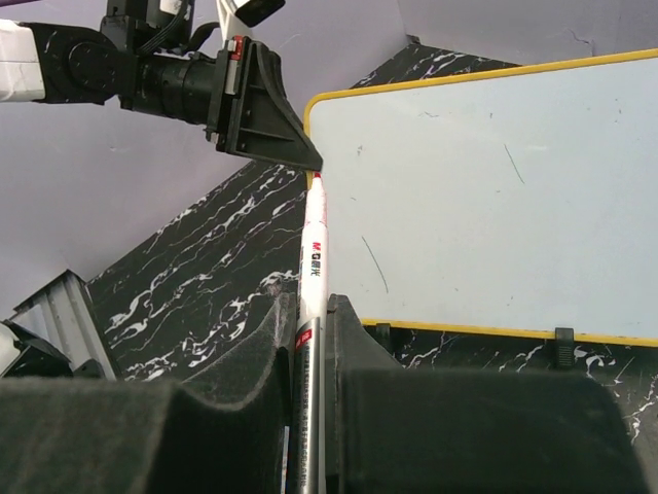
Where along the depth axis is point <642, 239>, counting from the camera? 12.1 inches.
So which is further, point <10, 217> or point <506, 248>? Point <10, 217>.
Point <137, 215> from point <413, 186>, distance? 20.2 inches.
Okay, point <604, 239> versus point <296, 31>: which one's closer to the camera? Point <604, 239>.
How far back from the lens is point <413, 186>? 15.0 inches.
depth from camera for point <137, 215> 28.5 inches.
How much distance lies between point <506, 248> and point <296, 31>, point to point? 22.0 inches.
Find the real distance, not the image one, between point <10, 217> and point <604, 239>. 27.9 inches.
